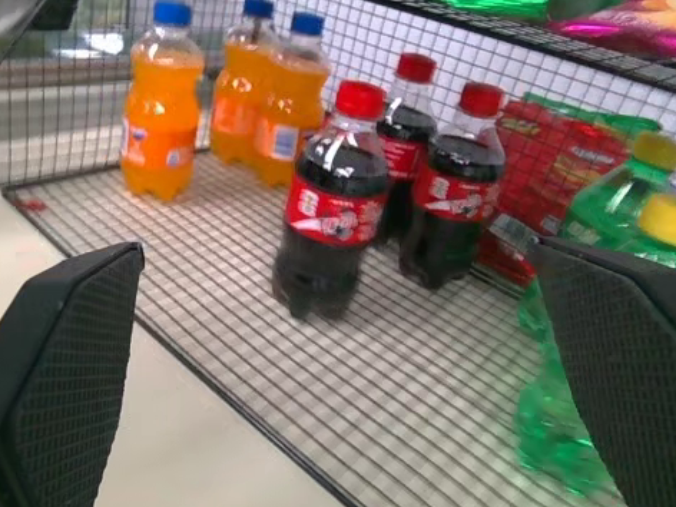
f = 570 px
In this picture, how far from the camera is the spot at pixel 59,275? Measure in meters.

0.075 m

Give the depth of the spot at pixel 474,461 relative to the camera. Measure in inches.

13.0 in

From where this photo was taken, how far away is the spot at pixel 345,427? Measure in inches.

12.8 in

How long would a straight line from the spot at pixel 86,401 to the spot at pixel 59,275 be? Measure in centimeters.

1.7 cm

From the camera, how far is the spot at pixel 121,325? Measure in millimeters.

87 mm

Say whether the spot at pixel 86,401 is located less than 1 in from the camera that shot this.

no

